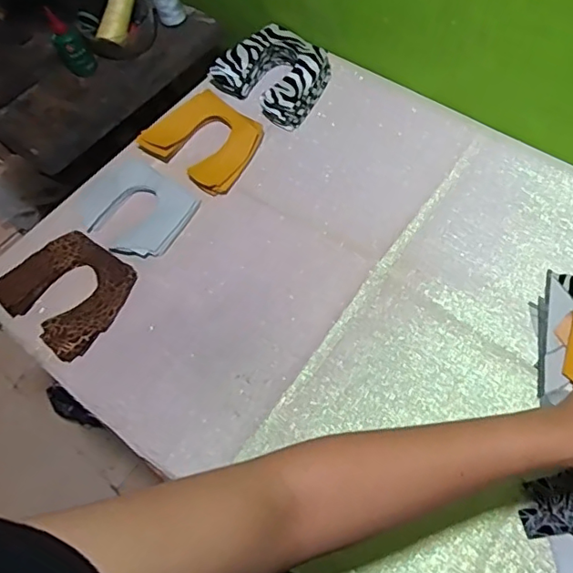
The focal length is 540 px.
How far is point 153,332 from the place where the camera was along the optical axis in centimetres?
69.9

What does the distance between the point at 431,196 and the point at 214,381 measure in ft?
1.175

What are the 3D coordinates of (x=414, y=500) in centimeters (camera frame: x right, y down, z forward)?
(8.5, 13.7, 36.5)

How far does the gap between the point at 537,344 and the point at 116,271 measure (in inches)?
20.73

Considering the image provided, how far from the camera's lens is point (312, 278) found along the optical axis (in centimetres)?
68.8

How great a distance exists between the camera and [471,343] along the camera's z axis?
23.99 inches

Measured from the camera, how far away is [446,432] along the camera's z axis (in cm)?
39.0

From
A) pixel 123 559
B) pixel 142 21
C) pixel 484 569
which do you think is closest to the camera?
pixel 123 559

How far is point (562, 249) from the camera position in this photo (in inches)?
24.87

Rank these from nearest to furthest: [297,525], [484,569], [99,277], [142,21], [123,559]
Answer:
[123,559], [297,525], [484,569], [99,277], [142,21]

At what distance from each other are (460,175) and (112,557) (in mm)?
609

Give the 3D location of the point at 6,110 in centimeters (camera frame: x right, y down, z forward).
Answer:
(-46.3, -30.1, 95.6)

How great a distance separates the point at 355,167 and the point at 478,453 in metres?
0.470

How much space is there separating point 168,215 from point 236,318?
0.609ft

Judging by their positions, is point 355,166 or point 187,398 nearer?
point 187,398

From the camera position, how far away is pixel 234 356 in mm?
668

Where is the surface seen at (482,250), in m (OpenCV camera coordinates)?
(0.247, -0.046, 0.653)

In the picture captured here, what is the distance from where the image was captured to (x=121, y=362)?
69.4 centimetres

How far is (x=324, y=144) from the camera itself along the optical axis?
77.5 cm

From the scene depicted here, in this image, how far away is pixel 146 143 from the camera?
800 millimetres

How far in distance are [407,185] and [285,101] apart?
0.219 metres

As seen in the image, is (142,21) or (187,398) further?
(142,21)

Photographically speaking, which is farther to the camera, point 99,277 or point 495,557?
point 99,277
